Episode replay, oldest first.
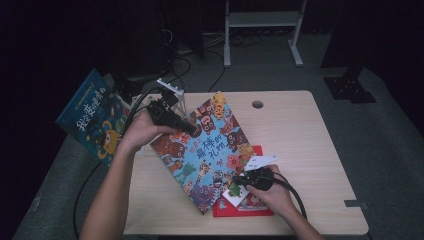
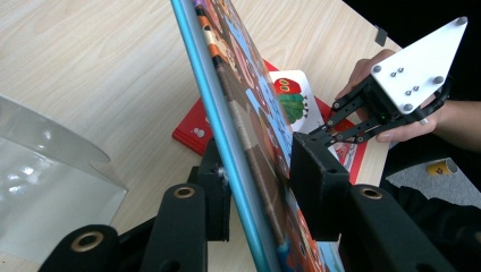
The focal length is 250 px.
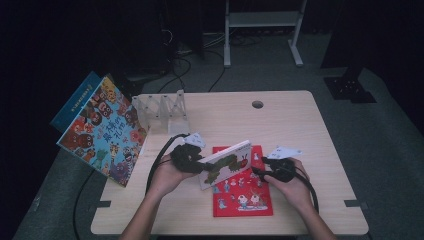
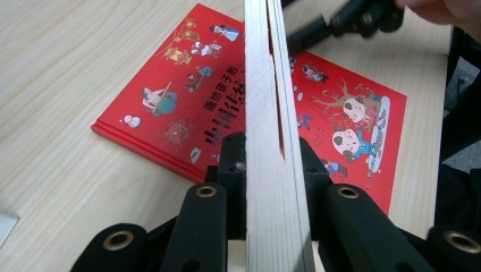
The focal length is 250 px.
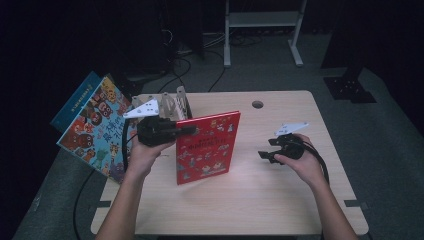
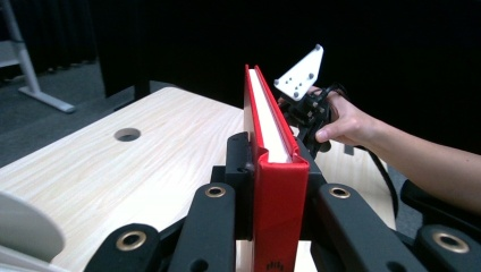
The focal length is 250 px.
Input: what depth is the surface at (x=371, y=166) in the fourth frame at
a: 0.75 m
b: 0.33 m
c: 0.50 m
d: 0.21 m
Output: d: 0.21 m
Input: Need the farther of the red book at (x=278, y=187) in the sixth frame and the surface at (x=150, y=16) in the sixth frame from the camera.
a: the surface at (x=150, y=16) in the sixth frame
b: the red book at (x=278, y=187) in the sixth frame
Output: a: the surface at (x=150, y=16) in the sixth frame
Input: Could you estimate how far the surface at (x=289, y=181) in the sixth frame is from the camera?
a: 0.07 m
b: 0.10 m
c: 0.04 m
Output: a: 0.07 m
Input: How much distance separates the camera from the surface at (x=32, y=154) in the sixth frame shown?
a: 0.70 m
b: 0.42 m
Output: b: 0.42 m
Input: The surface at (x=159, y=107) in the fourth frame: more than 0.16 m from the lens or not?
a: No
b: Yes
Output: b: Yes
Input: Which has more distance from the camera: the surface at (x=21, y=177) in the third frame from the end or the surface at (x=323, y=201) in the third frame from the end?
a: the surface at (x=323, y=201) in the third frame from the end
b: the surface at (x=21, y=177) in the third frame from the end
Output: b: the surface at (x=21, y=177) in the third frame from the end
